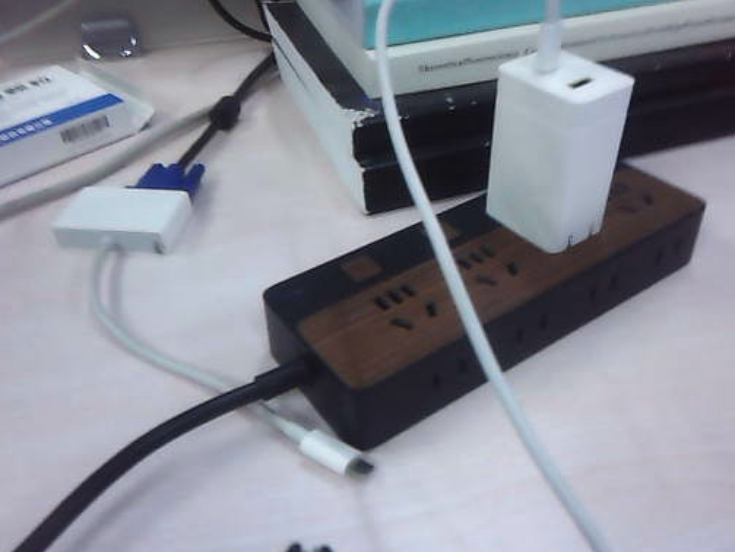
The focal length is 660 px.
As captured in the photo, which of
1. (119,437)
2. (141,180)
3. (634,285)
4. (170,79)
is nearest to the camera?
(119,437)

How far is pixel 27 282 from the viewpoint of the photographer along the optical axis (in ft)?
1.069

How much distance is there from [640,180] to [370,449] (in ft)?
0.607

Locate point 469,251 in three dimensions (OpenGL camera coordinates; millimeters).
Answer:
(43, 10, -278)

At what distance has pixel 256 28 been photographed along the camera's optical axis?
55.7 cm

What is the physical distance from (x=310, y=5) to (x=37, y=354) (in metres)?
0.290

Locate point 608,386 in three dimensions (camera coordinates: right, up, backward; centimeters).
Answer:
(9.4, -4.3, -25.8)

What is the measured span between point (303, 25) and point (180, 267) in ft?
0.708

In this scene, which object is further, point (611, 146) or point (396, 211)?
point (396, 211)

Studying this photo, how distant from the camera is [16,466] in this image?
0.242 meters

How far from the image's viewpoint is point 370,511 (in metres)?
0.221

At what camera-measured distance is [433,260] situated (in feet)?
0.899

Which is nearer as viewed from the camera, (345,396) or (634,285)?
(345,396)

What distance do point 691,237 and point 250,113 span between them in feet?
0.967

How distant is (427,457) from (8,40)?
50.5 cm

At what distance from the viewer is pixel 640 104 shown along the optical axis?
15.22 inches

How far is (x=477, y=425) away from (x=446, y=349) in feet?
0.110

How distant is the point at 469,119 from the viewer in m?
0.358

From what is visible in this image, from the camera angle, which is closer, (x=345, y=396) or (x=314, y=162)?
(x=345, y=396)

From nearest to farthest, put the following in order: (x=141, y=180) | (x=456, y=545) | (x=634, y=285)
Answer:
(x=456, y=545) → (x=634, y=285) → (x=141, y=180)

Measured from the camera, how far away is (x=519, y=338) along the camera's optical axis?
0.854 feet

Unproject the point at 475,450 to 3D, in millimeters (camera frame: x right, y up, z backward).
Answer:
(39, -63, -238)

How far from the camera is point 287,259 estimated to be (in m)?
0.332
